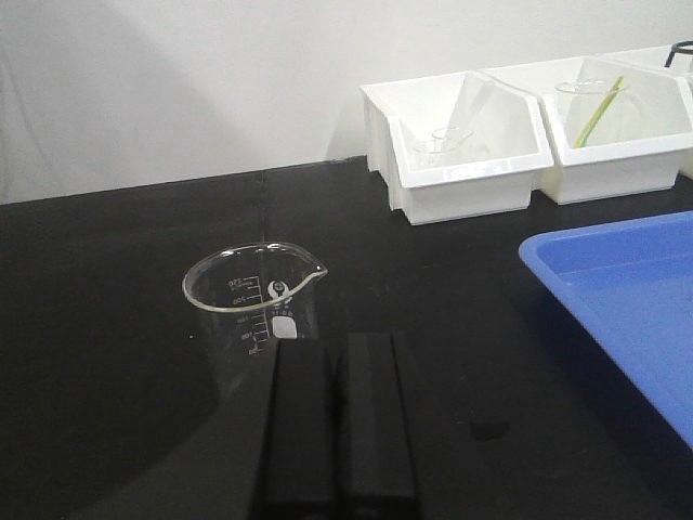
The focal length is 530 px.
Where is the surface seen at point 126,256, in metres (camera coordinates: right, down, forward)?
(-0.223, 0.017, 0.575)

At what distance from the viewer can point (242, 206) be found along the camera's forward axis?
667 millimetres

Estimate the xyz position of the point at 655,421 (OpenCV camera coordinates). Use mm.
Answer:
(184, 104, 309)

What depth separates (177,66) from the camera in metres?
0.71

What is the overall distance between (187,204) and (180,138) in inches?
4.68

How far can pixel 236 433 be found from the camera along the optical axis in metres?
0.08

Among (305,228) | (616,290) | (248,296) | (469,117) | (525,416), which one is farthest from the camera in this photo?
(469,117)

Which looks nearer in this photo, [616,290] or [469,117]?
[616,290]

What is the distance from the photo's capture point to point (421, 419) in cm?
8.9

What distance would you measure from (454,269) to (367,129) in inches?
11.81

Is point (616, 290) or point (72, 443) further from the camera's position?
point (616, 290)

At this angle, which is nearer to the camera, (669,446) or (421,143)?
(669,446)

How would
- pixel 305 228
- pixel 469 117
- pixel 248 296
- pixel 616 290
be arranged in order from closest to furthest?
pixel 248 296, pixel 616 290, pixel 305 228, pixel 469 117

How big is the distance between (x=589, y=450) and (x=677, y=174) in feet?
1.44

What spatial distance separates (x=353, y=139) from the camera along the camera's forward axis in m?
0.79

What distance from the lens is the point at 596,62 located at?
27.13 inches

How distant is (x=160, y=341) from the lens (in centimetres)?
42.9

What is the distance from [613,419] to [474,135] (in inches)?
16.56

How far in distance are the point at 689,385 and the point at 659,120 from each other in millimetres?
352

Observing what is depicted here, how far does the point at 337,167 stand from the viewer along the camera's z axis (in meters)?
0.76

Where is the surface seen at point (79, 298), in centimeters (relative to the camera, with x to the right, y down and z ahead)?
(-23.9, 5.4, 50.4)

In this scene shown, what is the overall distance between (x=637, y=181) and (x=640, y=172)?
1.1 centimetres

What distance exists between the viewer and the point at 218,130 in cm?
75.8
